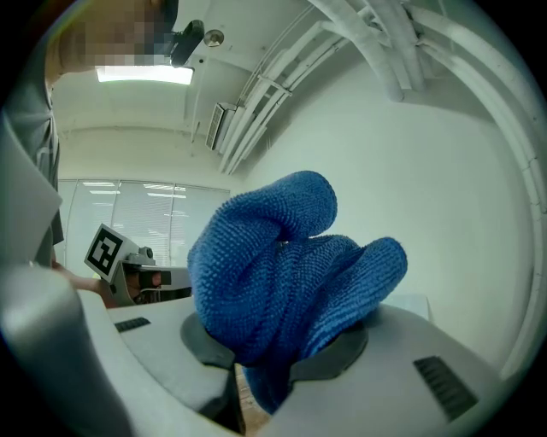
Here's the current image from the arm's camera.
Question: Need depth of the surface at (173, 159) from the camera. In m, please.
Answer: 2.02 m.

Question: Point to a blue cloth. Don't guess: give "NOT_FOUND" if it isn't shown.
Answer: (282, 273)

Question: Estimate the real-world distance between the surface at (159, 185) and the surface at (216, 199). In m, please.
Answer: 1.11 m.

